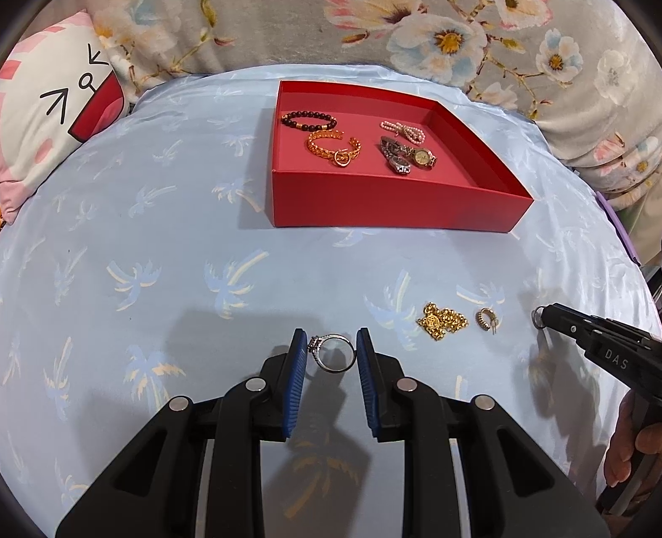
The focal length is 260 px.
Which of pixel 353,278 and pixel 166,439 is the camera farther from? Pixel 353,278
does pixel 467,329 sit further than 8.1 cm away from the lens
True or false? True
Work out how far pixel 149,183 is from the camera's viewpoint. 20.1 cm
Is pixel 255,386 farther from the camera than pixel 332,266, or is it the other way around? Pixel 332,266
